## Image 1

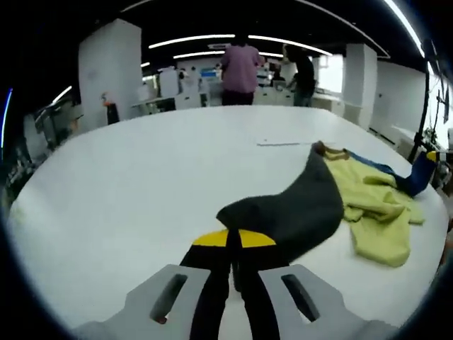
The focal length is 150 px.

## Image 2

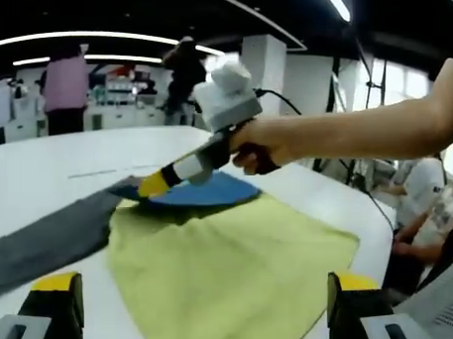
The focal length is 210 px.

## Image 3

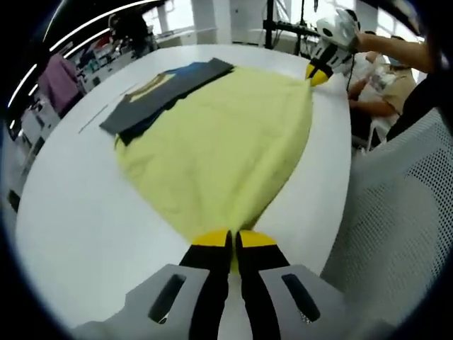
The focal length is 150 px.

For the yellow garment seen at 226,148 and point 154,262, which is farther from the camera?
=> the yellow garment seen at 226,148
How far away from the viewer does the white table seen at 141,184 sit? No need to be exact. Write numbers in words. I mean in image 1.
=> eleven inches
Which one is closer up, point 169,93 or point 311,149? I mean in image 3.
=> point 311,149
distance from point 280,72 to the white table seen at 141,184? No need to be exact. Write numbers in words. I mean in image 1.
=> two hundred twenty-two inches
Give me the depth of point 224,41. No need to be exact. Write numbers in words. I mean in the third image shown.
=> one hundred twenty-one inches
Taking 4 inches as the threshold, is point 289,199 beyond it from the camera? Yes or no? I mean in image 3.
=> yes
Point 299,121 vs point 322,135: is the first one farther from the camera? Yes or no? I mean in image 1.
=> yes
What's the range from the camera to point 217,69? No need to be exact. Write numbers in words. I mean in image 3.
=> twelve inches
